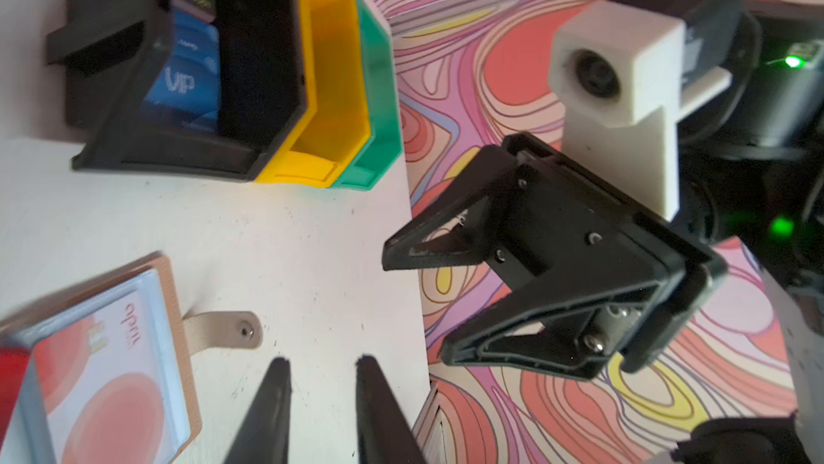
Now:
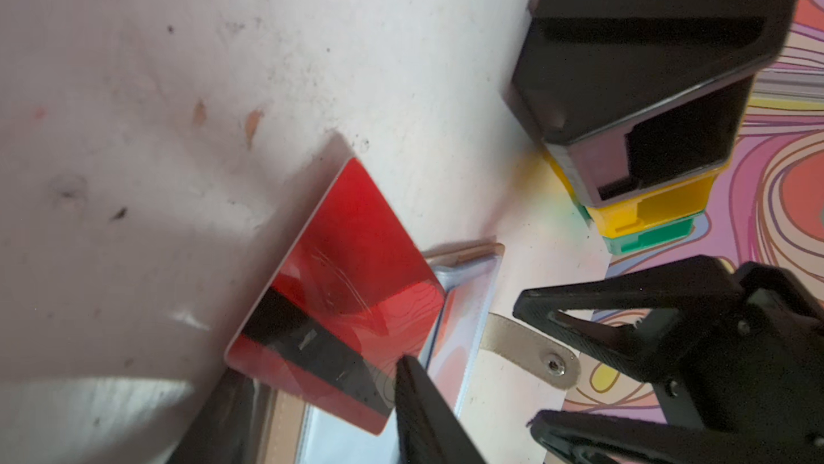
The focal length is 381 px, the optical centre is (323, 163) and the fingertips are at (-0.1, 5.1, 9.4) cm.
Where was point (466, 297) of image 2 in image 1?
[101, 331]
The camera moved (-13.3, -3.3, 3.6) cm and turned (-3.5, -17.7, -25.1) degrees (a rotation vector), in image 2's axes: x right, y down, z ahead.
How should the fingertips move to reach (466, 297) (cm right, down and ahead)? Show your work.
Match in image 1: (101, 331)
Lens distortion: small
Without the rotation = (101, 331) rotated by (3.5, 17.7, 25.1) degrees = (201, 215)
Shift in x = 201 − 466 = -265 px
Pixels from centre = 201 − 323 = -122 px
Depth = (focal length × move right − pixels from centre × move ahead) ÷ shift = (381 × (-13.3) − (-122) × 3.6) ÷ (-265) = (-5067.3 − (-439.2)) ÷ (-265) = -4628.1 ÷ (-265) = 17.5 cm
Right of the camera ≈ 6.6 cm
Down from the camera ≈ 5.8 cm
From the fingertips = (right, down, depth) − fingertips = (6.6, 5.8, 17.5) − (-0.1, 5.1, 9.4) = (6.7, 0.7, 8.1) cm
If I closed now, would that point be between the fingertips? no
